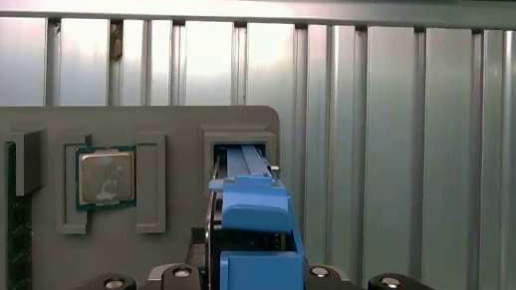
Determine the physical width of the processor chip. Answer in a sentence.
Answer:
I'd say 0.033 m.
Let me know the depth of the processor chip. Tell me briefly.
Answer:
Around 0.238 m.
